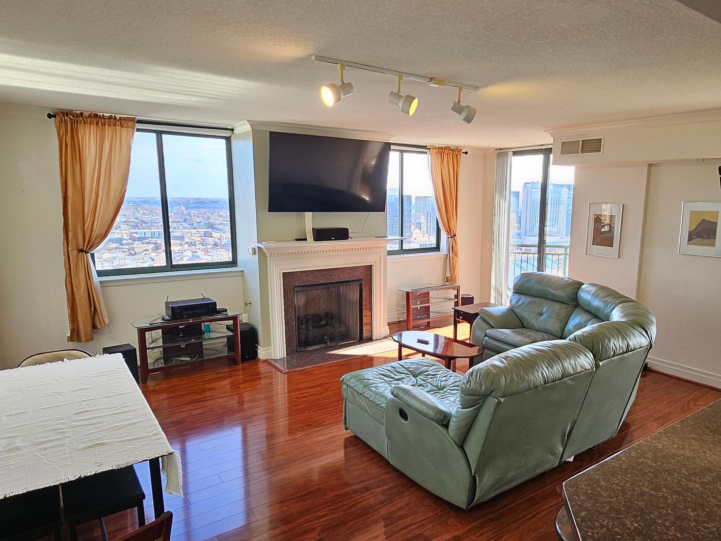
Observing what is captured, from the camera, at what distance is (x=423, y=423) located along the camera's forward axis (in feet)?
8.86

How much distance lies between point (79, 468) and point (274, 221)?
3.76 m

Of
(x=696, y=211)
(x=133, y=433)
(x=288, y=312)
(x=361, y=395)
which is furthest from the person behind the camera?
(x=288, y=312)

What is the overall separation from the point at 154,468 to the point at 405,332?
333cm

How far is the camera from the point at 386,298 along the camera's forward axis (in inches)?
254

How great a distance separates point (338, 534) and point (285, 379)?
249 centimetres

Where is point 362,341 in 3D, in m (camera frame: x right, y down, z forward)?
(0.05, 0.91, 6.09)

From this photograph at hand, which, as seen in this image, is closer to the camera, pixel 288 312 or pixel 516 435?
pixel 516 435

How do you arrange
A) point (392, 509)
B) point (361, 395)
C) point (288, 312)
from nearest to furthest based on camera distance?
point (392, 509) < point (361, 395) < point (288, 312)

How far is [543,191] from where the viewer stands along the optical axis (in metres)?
6.51

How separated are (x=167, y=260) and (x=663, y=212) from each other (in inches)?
207

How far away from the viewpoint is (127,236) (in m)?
5.27

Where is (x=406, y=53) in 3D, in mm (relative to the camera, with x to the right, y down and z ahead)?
(257, -1151, 2581)

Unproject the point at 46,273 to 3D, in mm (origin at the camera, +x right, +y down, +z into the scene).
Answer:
(-2885, 38, 4798)

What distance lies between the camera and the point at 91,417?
2369 mm

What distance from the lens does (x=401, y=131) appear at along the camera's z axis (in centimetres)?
572

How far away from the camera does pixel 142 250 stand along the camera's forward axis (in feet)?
17.6

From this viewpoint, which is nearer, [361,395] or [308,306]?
[361,395]

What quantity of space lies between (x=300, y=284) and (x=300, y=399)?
161 cm

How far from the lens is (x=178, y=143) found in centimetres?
544

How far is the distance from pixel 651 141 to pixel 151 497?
4.95m

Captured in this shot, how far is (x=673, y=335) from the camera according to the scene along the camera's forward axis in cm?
454

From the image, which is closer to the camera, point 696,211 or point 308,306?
point 696,211
